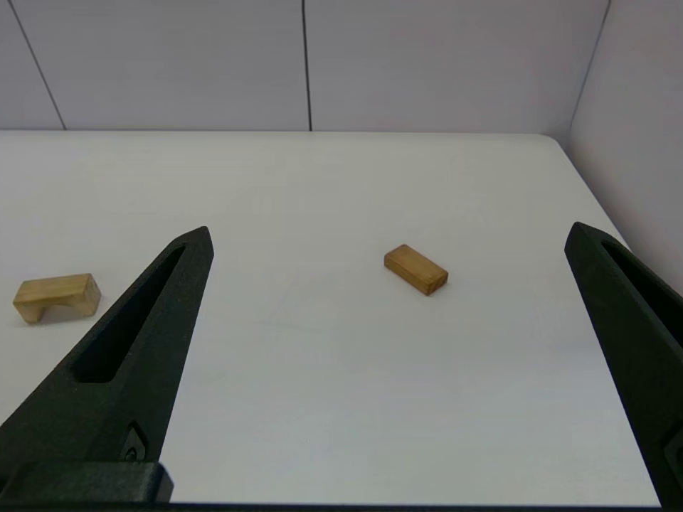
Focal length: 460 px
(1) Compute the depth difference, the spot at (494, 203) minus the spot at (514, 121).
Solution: -0.138 metres.
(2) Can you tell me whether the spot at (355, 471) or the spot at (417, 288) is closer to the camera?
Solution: The spot at (355, 471).
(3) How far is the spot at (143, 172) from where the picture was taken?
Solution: 0.616 metres.
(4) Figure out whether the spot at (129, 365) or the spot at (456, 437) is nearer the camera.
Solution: The spot at (129, 365).
